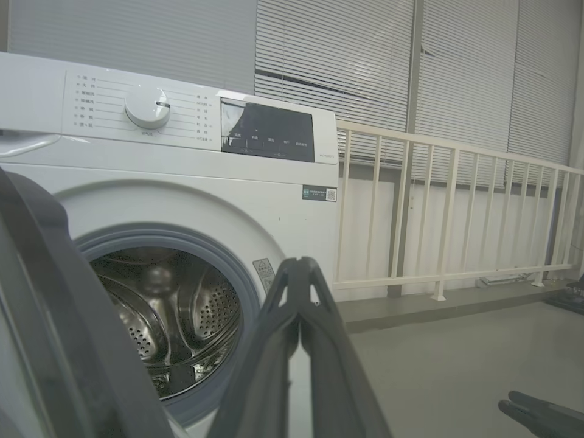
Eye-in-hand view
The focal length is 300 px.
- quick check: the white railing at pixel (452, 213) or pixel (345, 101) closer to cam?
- Pixel (345, 101).
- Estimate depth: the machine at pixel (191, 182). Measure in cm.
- ~41.3 cm.
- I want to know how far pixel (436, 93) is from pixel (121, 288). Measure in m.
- ~1.539 m.
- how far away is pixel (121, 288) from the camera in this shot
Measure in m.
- ~0.696 m.
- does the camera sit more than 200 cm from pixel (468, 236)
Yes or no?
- No.
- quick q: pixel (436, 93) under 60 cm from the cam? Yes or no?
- No.
